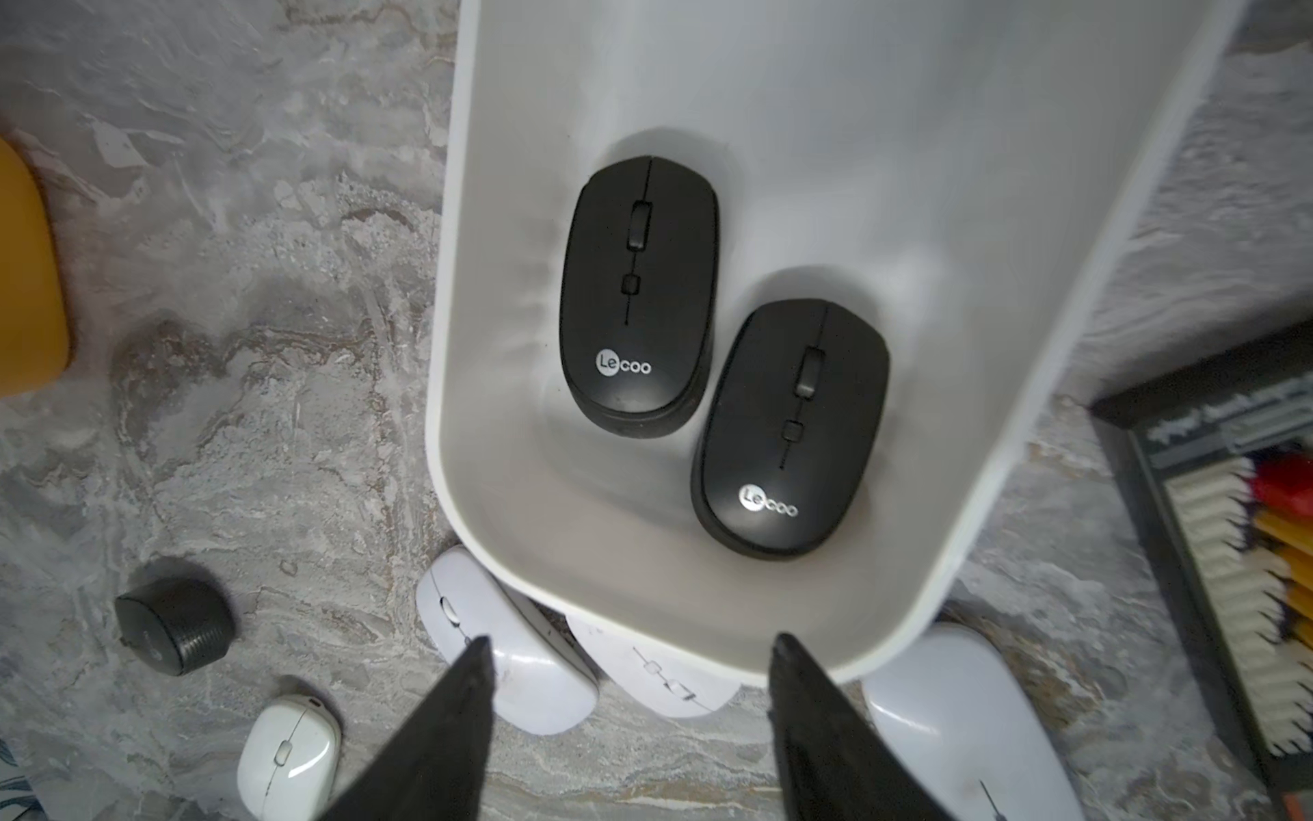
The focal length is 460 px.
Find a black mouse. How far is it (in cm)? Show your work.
Position in the image: (645, 229)
Opposite edges: (562, 291), (713, 302)
Apparent size = √((713 − 562)² + (302 − 291)²) = 151 px
True size ≈ 5.6 cm
Distance = focal length × true size ÷ apparent size = 460 × 5.6 ÷ 151 = 17.1 cm
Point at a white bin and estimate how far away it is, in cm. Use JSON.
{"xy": [932, 149], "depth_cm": 16.0}
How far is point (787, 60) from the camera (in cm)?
16.3
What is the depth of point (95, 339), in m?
0.275
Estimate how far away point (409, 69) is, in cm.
19.4
